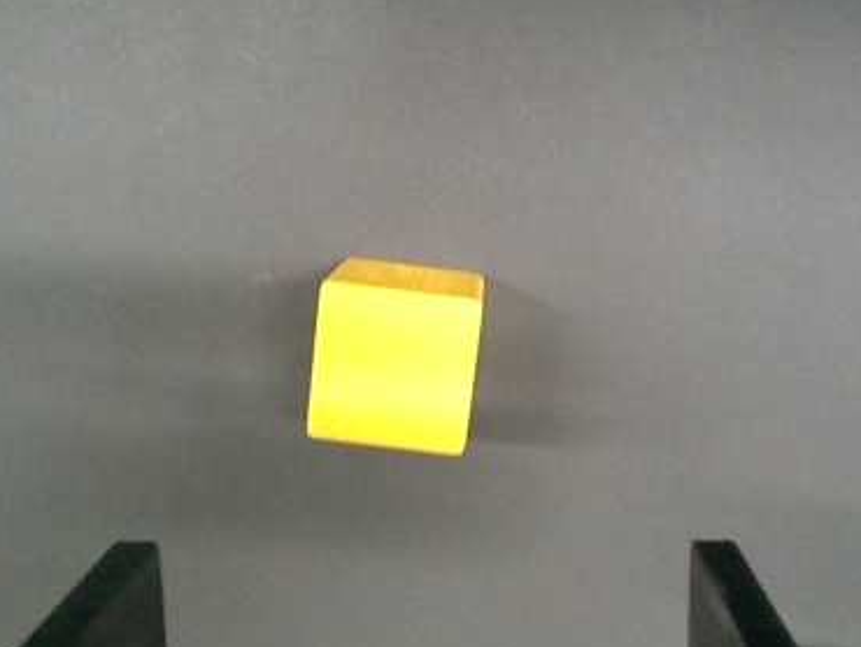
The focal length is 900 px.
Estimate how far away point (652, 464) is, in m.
0.325
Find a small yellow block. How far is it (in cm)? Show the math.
Position in the image: (396, 322)
Edges: (315, 346), (475, 365)
Size in pixels = sqrt((475 - 315)^2 + (365 - 346)^2) = 161 px
True size ≈ 4.8 cm
Distance = focal length * true size / size in pixels = 900 * 4.8 / 161 = 26.8 cm
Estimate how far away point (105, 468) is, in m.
0.326
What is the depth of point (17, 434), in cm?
32.5
